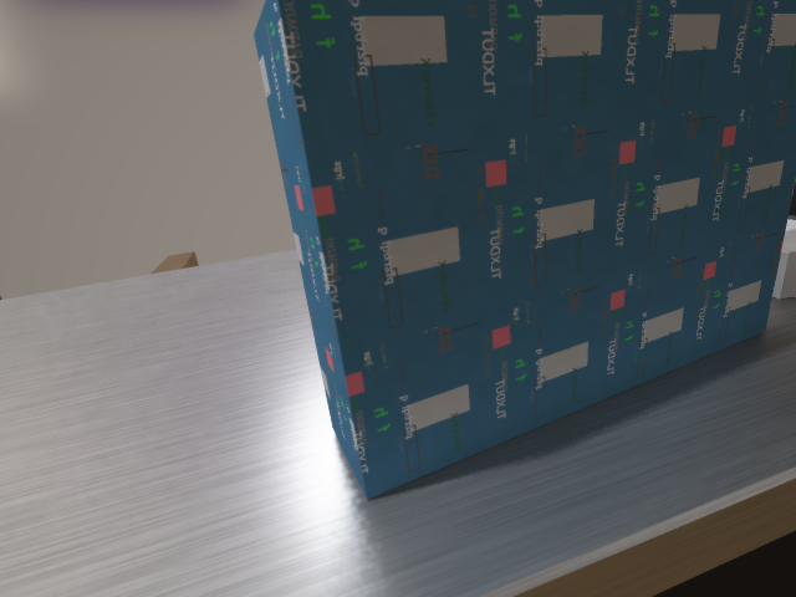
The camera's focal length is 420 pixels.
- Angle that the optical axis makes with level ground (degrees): 20°
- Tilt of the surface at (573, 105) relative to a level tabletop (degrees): 90°
